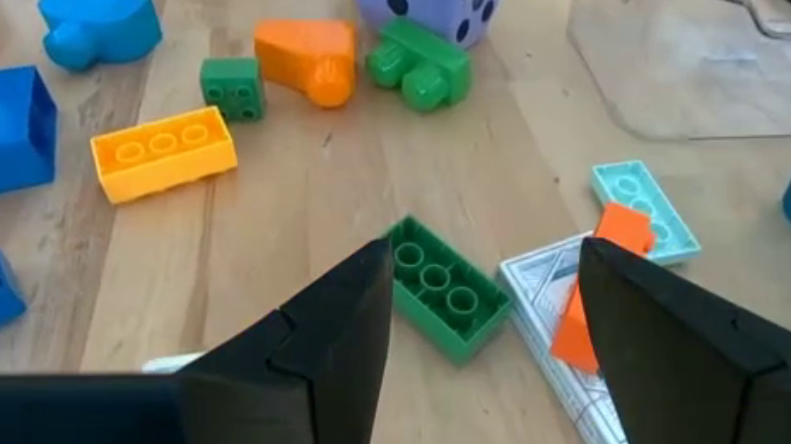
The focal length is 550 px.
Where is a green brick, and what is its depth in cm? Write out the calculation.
Pixel: (446, 287)
Endpoints: (410, 318), (461, 258)
Size in the image = sqrt((461 - 410)^2 + (318 - 258)^2) = 79 px
Real size: about 3.4 cm
Depth = focal length * real size / size in the image = 550 * 3.4 / 79 = 23.7 cm
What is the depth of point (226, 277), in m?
0.255
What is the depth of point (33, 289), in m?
0.243
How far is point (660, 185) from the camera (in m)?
0.322
